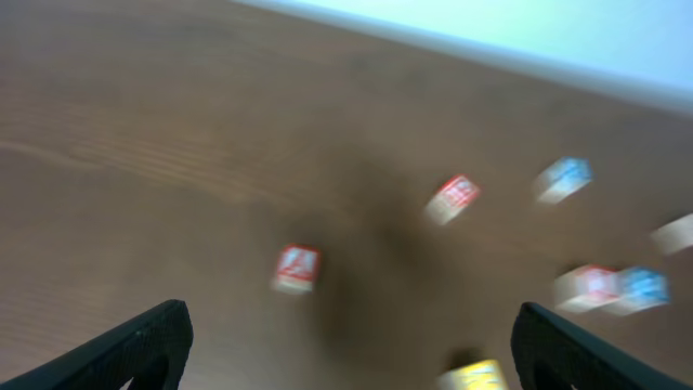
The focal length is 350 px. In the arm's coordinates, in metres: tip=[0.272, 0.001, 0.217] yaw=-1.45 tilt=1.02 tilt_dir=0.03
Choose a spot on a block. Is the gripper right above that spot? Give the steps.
Block: pixel (588, 286)
Spot straight below the gripper: (302, 383)
Error right in the picture ≈ 0.264 m
Error up in the picture ≈ 0.085 m
Picture right, in the arm's axes = (cos(yaw), sin(yaw)) = (cos(-1.45), sin(-1.45)) = (0.121, -0.993)
Picture up, in the arm's axes = (-sin(yaw), cos(yaw)) = (0.993, 0.121)
Move = error right * picture right + error up * picture up = 0.264 * (0.121, -0.993) + 0.085 * (0.993, 0.121) = (0.116, -0.252) m
Target = tip + move = (0.272, 0.001) + (0.116, -0.252) = (0.388, -0.251) m
Length of the move = sqrt(0.116^2 + (-0.252)^2) = 0.277 m
Lined up (within 0.02 m)? 0.277 >= 0.02, so no
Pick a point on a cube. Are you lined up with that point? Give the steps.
Cube: pixel (458, 193)
Spot straight below the gripper: (302, 383)
Error right in the picture ≈ 0.145 m
Error up in the picture ≈ 0.176 m
Picture right, in the arm's axes = (cos(yaw), sin(yaw)) = (cos(-1.45), sin(-1.45)) = (0.121, -0.993)
Picture up, in the arm's axes = (-sin(yaw), cos(yaw)) = (0.993, 0.121)
Move = error right * picture right + error up * picture up = 0.145 * (0.121, -0.993) + 0.176 * (0.993, 0.121) = (0.192, -0.123) m
Target = tip + move = (0.272, 0.001) + (0.192, -0.123) = (0.464, -0.122) m
Length of the move = sqrt(0.192^2 + (-0.123)^2) = 0.228 m
Lined up (within 0.02 m)? 0.228 >= 0.02, so no
